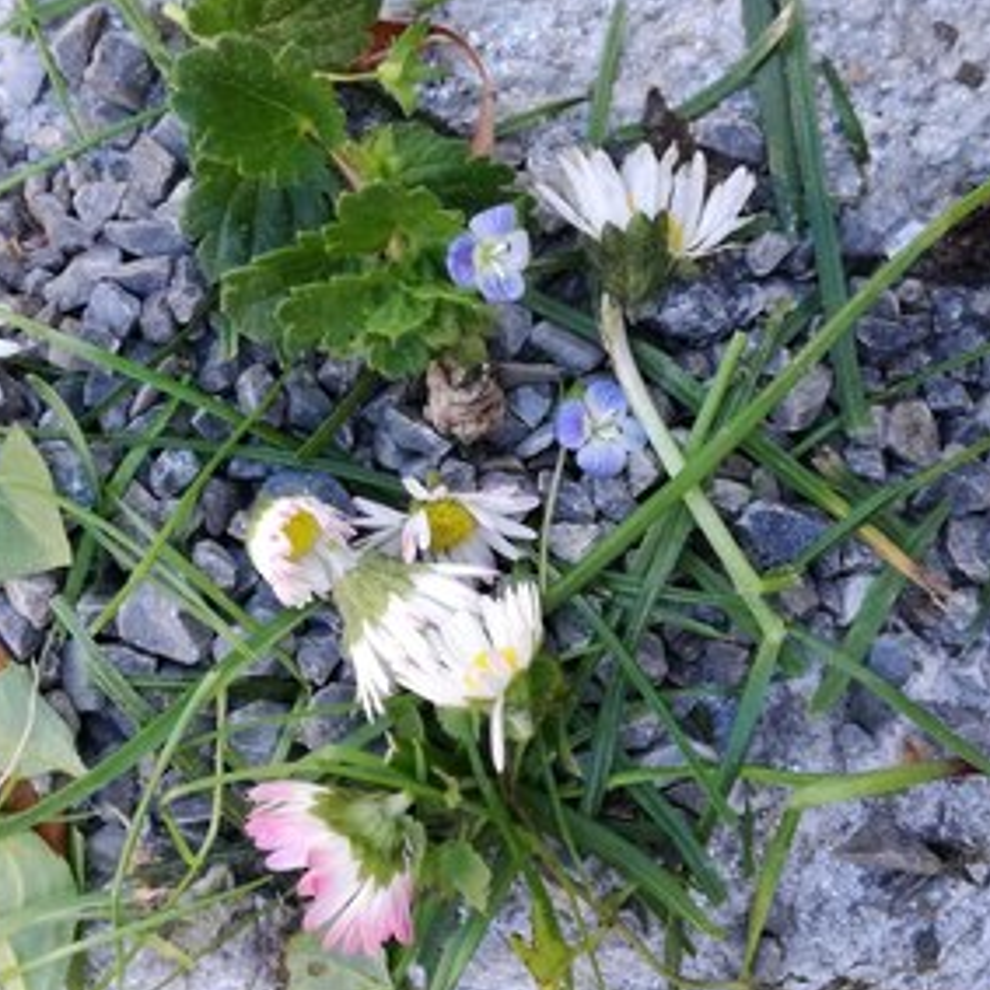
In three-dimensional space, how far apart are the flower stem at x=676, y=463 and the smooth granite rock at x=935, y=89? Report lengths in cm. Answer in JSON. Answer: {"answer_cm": 4.4}
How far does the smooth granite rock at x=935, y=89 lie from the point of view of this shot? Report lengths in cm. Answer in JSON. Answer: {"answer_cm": 31.1}
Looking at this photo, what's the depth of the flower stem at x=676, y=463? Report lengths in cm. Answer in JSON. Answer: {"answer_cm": 29.6}
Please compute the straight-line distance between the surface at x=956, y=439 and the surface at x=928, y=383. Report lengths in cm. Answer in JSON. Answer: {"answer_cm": 0.6}
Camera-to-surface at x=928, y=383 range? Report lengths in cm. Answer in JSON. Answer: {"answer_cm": 30.3}
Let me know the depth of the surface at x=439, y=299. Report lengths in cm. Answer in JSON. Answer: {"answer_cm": 29.1}
